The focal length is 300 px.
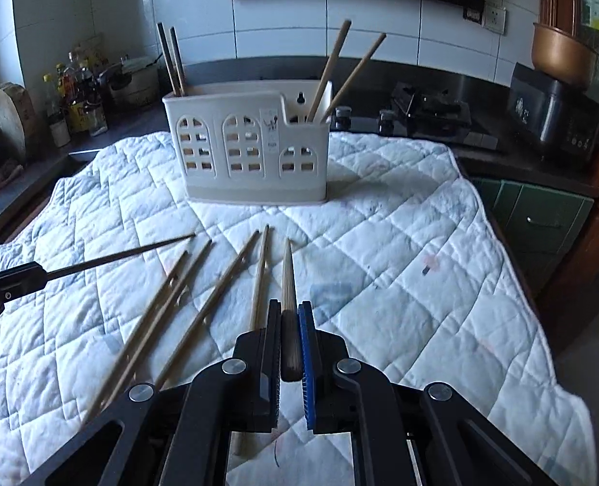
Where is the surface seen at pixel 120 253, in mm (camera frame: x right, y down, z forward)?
(-207, 13, 300)

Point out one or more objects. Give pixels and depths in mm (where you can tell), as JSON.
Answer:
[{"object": "rice cooker", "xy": [551, 114]}, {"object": "white utensil holder", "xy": [248, 145], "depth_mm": 321}, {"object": "light chopstick", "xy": [289, 278]}, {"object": "gas stove", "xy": [426, 110], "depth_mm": 713}, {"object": "dark chopstick", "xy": [122, 255], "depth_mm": 297}, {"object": "white quilted cloth", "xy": [407, 255], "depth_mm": 303}]

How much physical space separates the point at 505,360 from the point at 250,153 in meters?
0.342

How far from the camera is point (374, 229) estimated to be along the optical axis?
1.098 ft

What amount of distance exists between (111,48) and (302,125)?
1.209 meters

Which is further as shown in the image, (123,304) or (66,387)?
(123,304)

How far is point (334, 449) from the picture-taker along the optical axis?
165 mm

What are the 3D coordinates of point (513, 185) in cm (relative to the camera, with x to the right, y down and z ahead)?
(51.3, -13.2, 56.7)

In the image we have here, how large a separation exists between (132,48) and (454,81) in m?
1.276

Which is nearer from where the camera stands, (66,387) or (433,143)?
(66,387)

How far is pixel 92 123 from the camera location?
2.321ft

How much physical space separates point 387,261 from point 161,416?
0.882ft

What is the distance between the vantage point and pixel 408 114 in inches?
28.10

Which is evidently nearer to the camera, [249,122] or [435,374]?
[435,374]

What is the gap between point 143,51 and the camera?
90.3cm

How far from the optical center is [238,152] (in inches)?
12.99

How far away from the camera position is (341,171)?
17.12 inches

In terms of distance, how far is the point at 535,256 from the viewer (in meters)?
0.692
